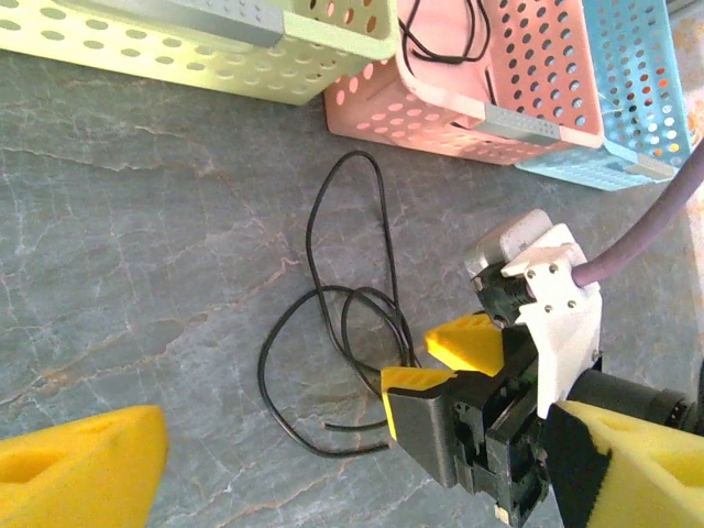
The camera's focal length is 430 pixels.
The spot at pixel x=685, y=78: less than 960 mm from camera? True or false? True
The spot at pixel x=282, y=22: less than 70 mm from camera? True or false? False
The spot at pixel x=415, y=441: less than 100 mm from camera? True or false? False
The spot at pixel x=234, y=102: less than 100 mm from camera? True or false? False
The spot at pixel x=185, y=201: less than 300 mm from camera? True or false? True
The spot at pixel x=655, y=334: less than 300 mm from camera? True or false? False
